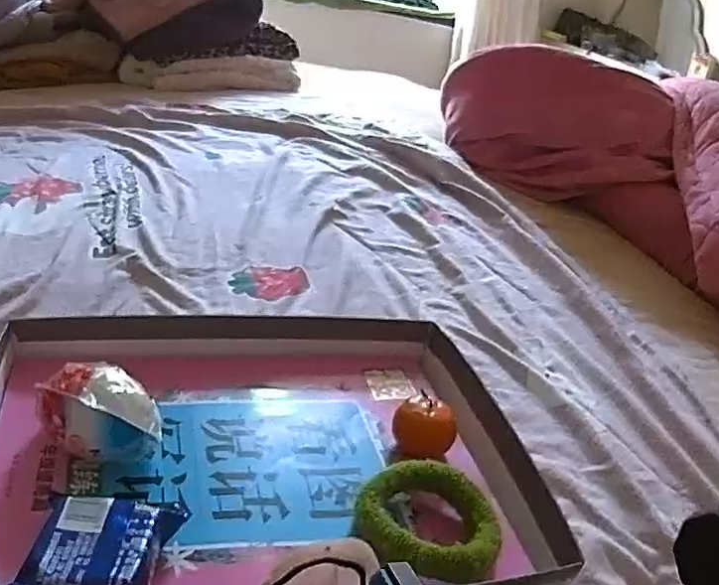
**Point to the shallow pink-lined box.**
[506, 439]

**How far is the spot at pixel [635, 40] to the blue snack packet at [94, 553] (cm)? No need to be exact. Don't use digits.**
three hundred fifty-one centimetres

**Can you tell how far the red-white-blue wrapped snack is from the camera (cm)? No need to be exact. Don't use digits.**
twenty-seven centimetres

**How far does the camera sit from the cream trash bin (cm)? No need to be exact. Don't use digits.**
no cream trash bin in this image

